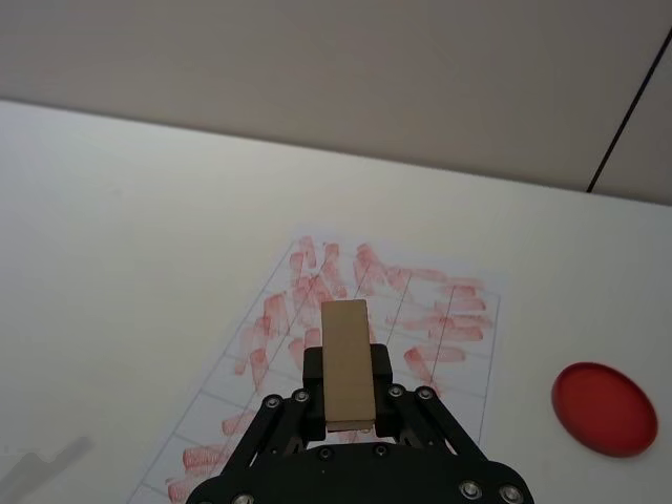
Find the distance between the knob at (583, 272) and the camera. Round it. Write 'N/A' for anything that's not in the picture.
N/A

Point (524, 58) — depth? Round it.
It's about 15 in away.

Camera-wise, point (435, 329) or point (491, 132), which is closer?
It's point (435, 329).

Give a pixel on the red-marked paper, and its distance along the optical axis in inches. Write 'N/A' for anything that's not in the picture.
(447, 315), 14 in

